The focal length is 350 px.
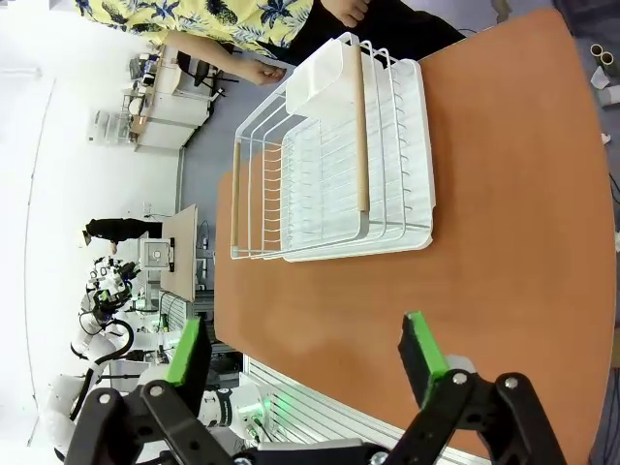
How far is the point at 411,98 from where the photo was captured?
51.9 centimetres

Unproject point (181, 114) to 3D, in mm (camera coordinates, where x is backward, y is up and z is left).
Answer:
(-4431, 1719, 1778)

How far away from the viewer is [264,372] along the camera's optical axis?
1050 mm

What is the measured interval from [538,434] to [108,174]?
5.631 m

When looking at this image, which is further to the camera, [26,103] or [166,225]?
[26,103]

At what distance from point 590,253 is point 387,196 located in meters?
0.334

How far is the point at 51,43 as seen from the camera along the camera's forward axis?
11.164 ft

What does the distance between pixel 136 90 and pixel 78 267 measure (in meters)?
2.660

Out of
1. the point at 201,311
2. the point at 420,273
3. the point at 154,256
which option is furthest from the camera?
the point at 154,256

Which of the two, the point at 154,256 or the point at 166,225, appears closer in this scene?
the point at 154,256

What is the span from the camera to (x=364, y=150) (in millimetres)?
415

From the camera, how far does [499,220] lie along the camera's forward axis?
400 mm

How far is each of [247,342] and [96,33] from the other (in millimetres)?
4886

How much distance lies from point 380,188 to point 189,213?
193.5 centimetres

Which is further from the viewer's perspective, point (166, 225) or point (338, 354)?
point (166, 225)

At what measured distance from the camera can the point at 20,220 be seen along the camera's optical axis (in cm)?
385.4

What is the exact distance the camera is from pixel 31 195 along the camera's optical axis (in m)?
3.942

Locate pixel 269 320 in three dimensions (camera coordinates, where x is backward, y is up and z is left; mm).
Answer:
(-879, -207, 104)

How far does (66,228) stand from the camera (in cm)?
427.0

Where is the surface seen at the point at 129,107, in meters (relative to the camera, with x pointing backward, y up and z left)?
(-4.220, 1.846, 2.527)

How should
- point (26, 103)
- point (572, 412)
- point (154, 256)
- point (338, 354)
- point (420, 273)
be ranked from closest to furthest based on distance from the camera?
1. point (572, 412)
2. point (420, 273)
3. point (338, 354)
4. point (154, 256)
5. point (26, 103)

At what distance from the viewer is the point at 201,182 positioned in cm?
457.5

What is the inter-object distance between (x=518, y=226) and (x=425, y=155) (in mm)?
175
